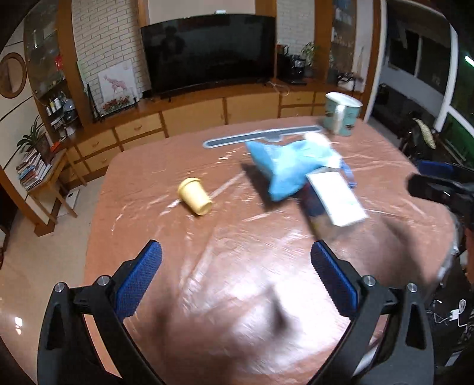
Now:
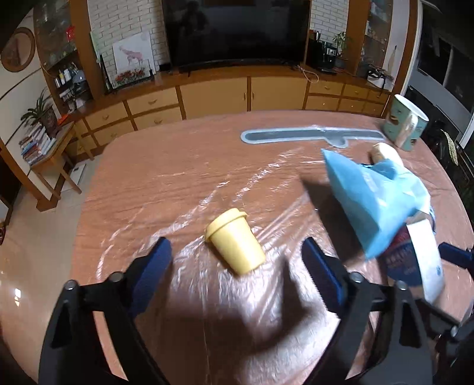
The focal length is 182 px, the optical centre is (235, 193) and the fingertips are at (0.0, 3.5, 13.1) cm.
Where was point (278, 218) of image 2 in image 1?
[222, 185]
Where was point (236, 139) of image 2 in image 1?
[200, 146]
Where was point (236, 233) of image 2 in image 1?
[192, 189]
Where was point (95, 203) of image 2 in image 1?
[106, 195]
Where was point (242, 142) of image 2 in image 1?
[203, 148]
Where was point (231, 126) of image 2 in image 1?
[197, 138]
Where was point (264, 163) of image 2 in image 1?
[217, 158]
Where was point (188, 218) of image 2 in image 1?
[168, 192]
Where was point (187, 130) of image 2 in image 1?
[166, 145]
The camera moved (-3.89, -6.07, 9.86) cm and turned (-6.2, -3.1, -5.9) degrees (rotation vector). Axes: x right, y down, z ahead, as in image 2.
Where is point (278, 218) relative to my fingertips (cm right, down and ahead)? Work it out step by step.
Same point in image 1: (222, 185)
Lens distortion: small
Corrected for the turn = (222, 185) rotated by (6.2, 3.1, 5.9) degrees = (234, 164)
Disparity in y = 164 − 218 = -54 px
Pixels from centre = 164 − 193 = -29 px
Depth = (focal length × move down − pixels from centre × move ahead) / disparity = (182 × (-6.07) − (-29) × 9.86) / (-54) = (-1104.74 − (-285.94)) / (-54) = -818.8 / (-54) = 15.2 cm
Right of the camera = (x − centre x) × depth / focal length = (278 − 235) × 15.2 / 182 = 3.6 cm
Down from the camera = (y − centre y) × depth / focal length = (218 − 193) × 15.2 / 182 = 2.1 cm
Offset = (right, down, depth) − fingertips = (3.6, 2.1, 15.2) − (0.0, 3.5, 13.1) = (3.6, -1.4, 2.1) cm
Between the fingers? no
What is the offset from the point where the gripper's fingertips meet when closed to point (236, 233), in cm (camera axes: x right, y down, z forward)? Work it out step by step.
Same point in image 1: (192, 189)
Lens distortion: small
Corrected for the turn = (192, 189) rotated by (6.2, 3.1, 5.9) degrees = (204, 165)
Disparity in y = 165 − 233 = -68 px
Pixels from centre = 165 − 193 = -28 px
Depth = (focal length × move down − pixels from centre × move ahead) / disparity = (182 × (-6.07) − (-28) × 9.86) / (-68) = (-1104.74 − (-276.08)) / (-68) = -828.66 / (-68) = 12.2 cm
Right of the camera = (x − centre x) × depth / focal length = (236 − 235) × 12.2 / 182 = 0.1 cm
Down from the camera = (y − centre y) × depth / focal length = (233 − 193) × 12.2 / 182 = 2.7 cm
Offset = (right, down, depth) − fingertips = (0.1, 2.7, 12.2) − (0.0, 3.5, 13.1) = (0.1, -0.8, -0.9) cm
Between the fingers? yes
